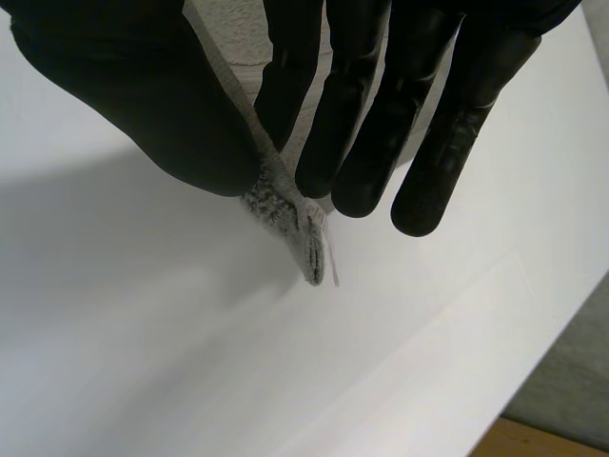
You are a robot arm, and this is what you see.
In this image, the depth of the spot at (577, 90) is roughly 546 mm.
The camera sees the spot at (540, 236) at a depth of 465 mm.
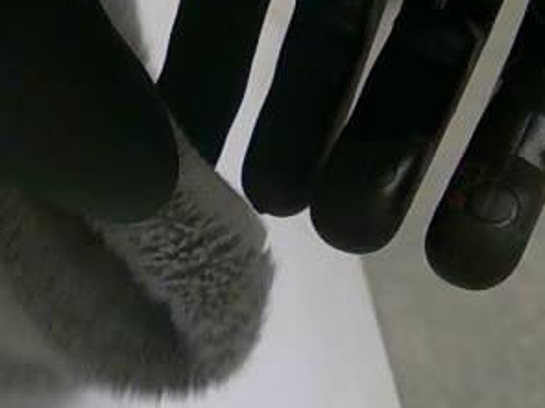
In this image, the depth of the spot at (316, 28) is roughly 144 mm.
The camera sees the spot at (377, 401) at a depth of 582 mm.
